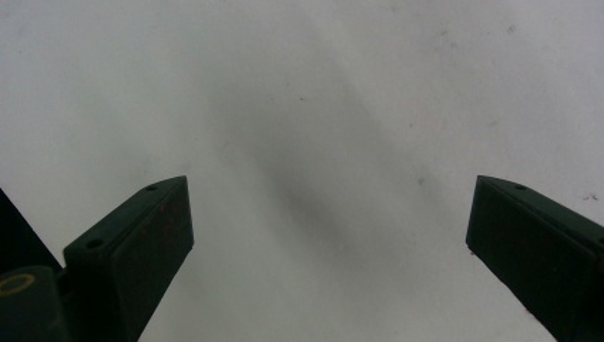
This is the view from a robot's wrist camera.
Question: The spot at (272, 34) is how far from the camera?
Answer: 12.3 cm

Question: Would you say the spot at (275, 217) or the spot at (99, 289) is farther from the camera?
Answer: The spot at (275, 217)

Question: What's the depth of the spot at (476, 100) in this frame?
Answer: 12.0 cm

Question: What's the distance between the spot at (452, 174) and the spot at (252, 237)?
Answer: 8.9 cm

